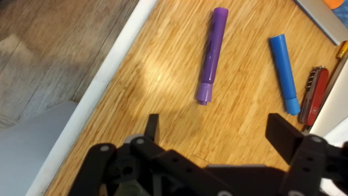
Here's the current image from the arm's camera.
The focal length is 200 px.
**how long the blue marker seen at (284,71) in real life
A: 121 mm B: 75 mm**
A: 121 mm

**depth from camera for the red pocket knife seen at (316,95)
A: 1328 mm B: 147 mm C: 638 mm D: 306 mm**
D: 306 mm

**Please identify which of the whole purple marker seen at (213,51) and the blue marker seen at (284,71) is nearest the camera.
A: the whole purple marker B: the blue marker**
A: the whole purple marker

**How far is the red pocket knife seen at (316,95) from the whole purple marker seen at (213,51)?
A: 561 mm B: 187 mm C: 324 mm**
B: 187 mm

